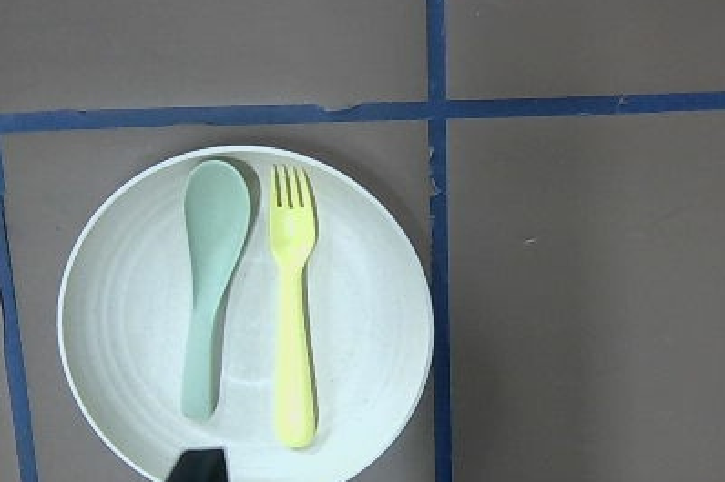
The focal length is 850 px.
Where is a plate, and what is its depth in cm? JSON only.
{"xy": [361, 348], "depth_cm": 48.1}
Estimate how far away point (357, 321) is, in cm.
47.7
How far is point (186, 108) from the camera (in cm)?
45.2
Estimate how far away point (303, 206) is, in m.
0.46
